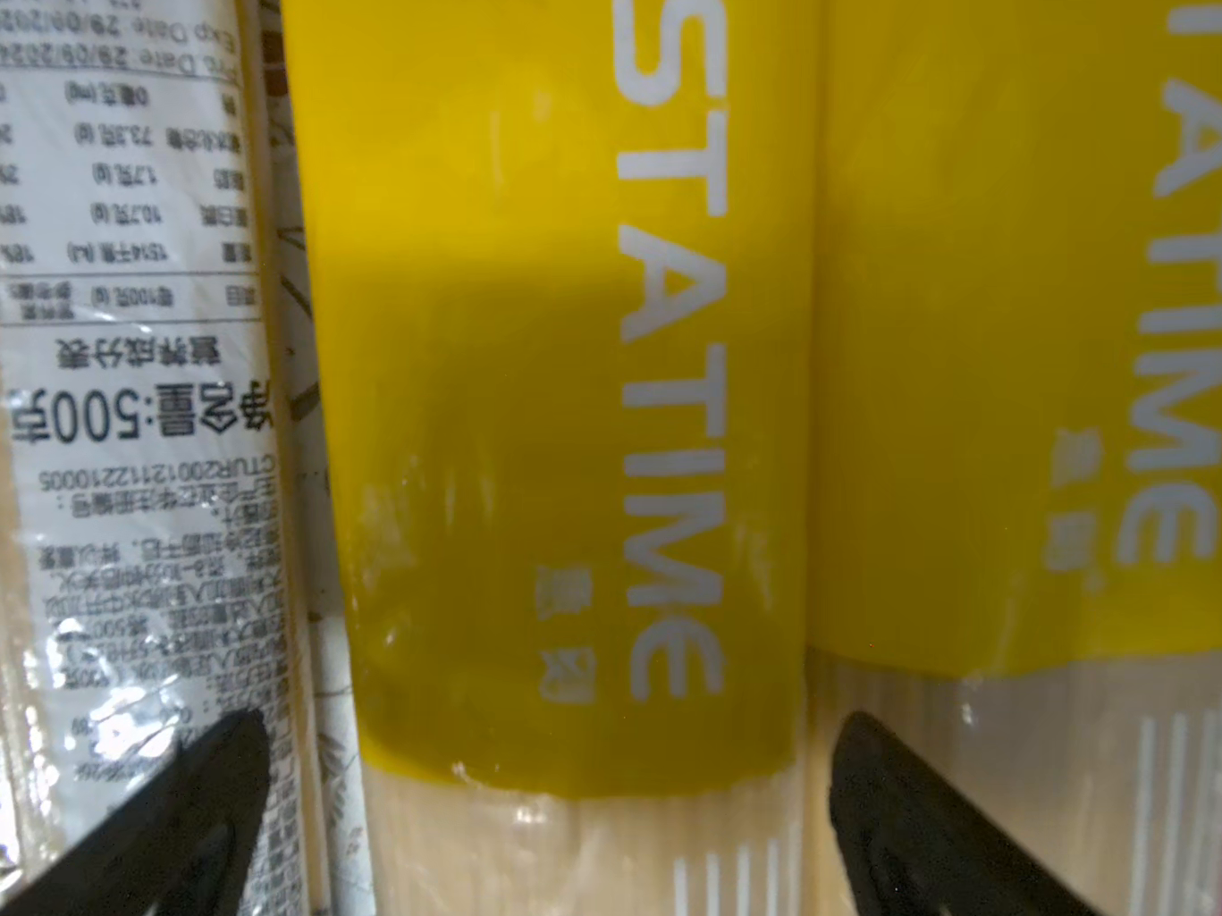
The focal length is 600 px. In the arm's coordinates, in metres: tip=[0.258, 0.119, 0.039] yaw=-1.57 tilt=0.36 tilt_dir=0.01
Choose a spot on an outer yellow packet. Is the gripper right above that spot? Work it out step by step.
Outer yellow packet: at (554, 58)
Going straight down, the gripper lands at: (543, 736)
Offset right in the picture ≈ 0.002 m
Offset up in the picture ≈ 0.096 m
Picture right, in the arm's axes = (cos(yaw), sin(yaw)) = (cos(-1.57), sin(-1.57)) = (0.001, -1.000)
Picture up, in the arm's axes = (-sin(yaw), cos(yaw)) = (1.000, 0.001)
Move = offset right × picture right + offset up × picture up = 0.002 × (0.001, -1.000) + 0.096 × (1.000, 0.001) = (0.096, -0.002) m
Target = tip + move = (0.258, 0.119) + (0.096, -0.002) = (0.354, 0.117) m
Distance to move = √(0.096² + (-0.002)²) = 0.096 m
Lined up (within 0.02 m)? 0.096 ≥ 0.02, so no
